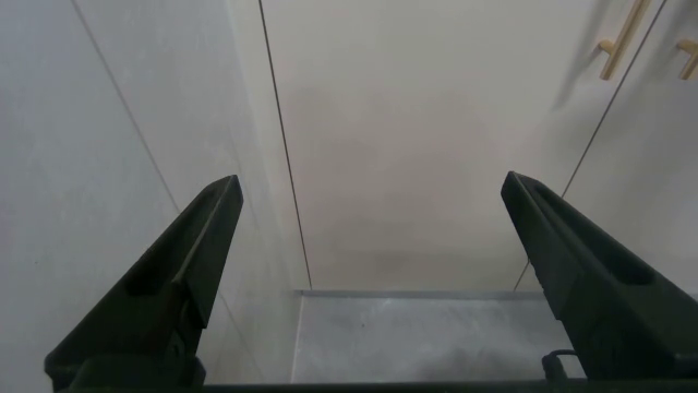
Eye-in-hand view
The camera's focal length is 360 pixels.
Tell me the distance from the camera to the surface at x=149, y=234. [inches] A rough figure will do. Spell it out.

nine inches

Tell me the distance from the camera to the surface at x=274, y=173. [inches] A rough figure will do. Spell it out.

nineteen inches

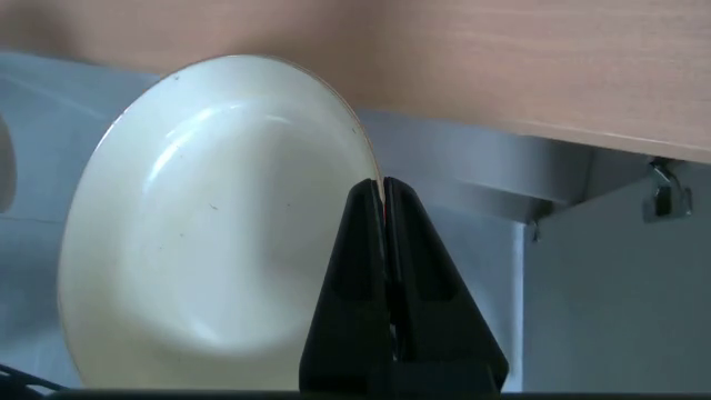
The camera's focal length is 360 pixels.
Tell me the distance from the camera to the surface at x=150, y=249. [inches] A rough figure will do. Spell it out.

seven inches

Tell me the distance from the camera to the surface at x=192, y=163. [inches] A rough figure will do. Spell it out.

seven inches

